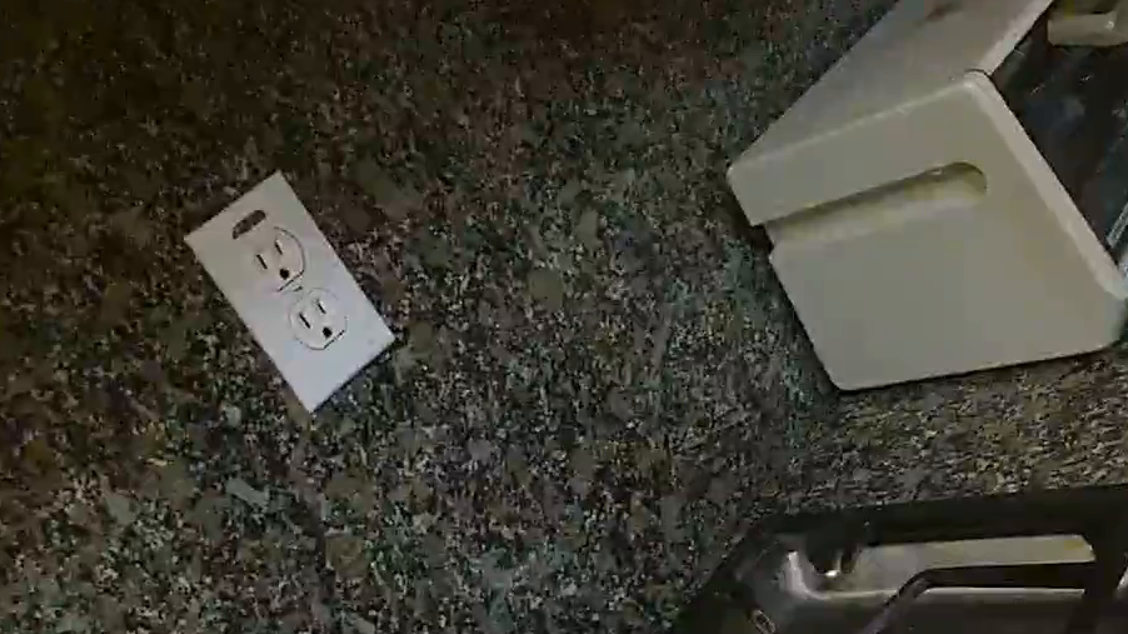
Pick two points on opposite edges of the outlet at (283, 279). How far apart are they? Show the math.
Physical span ≈ 11.2 cm
Edge pixels: (231, 205), (352, 377)
Span in pixels = √((352 - 231)² + (377 - 205)²) = 210 px
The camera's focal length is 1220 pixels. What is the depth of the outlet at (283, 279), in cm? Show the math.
Distance = focal length × physical span / span in pixels = 1220 × 11.2 / 210 = 65.1 cm
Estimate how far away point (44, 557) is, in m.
0.563
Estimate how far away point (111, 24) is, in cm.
61.2
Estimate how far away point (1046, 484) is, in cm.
62.5
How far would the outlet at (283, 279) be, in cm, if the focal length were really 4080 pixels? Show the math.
Distance = focal length × physical span / span in pixels = 4080 × 11.2 / 210 = 217.6 cm
